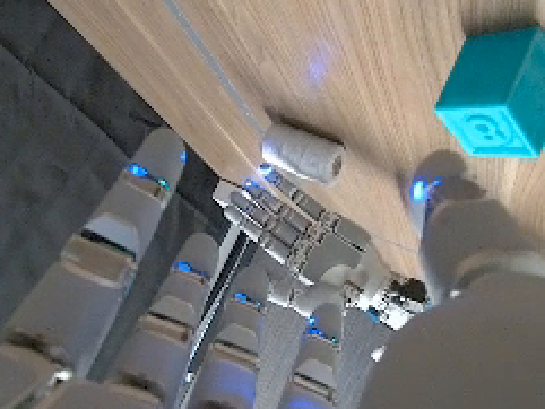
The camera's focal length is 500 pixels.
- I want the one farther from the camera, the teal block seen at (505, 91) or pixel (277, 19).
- pixel (277, 19)
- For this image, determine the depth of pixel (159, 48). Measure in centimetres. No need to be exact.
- 66 cm
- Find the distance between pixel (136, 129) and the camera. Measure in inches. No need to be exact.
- 40 in
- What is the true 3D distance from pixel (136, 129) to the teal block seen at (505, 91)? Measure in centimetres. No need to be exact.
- 81 cm
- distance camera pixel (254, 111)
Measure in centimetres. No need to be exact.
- 68 cm
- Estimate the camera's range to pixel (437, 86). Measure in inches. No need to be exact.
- 17 in
